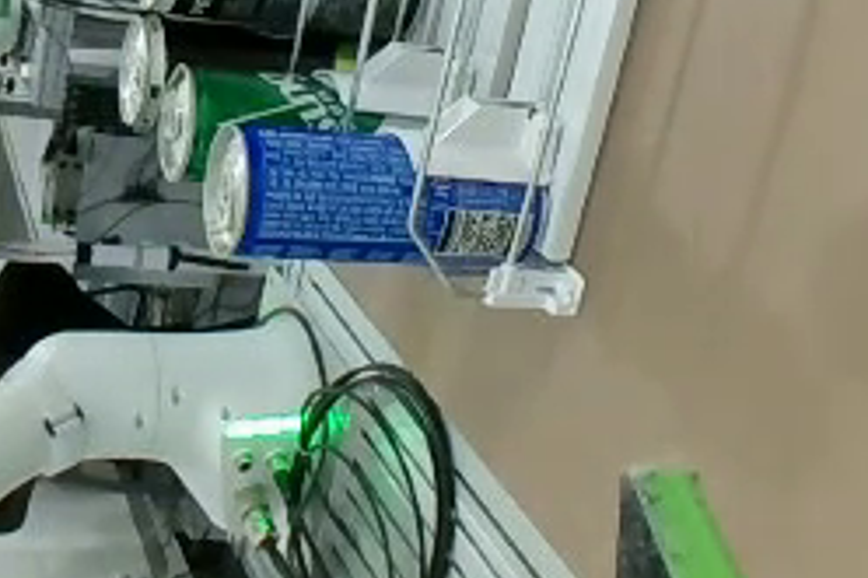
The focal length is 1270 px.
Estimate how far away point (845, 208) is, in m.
0.383
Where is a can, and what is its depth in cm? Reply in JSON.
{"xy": [292, 190], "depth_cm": 47.7}
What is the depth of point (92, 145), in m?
3.736
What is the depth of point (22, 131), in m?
3.535
